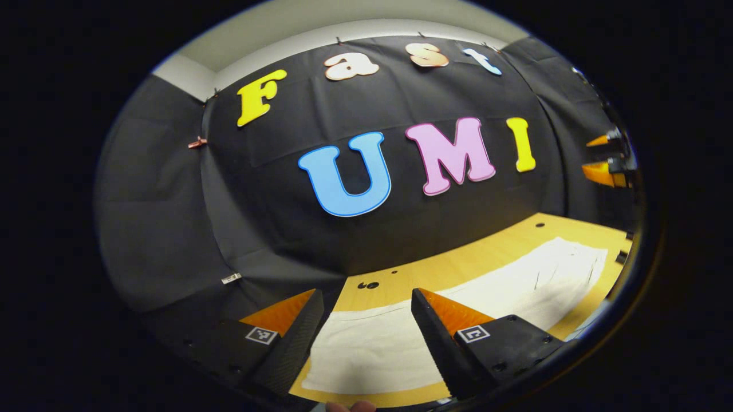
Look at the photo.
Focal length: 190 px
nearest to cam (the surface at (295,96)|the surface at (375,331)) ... The surface at (375,331).
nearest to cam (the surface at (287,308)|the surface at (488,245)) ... The surface at (287,308).
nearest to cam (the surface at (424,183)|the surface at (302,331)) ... The surface at (302,331).
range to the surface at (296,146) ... 647 millimetres.
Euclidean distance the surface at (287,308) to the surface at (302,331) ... 28 millimetres.
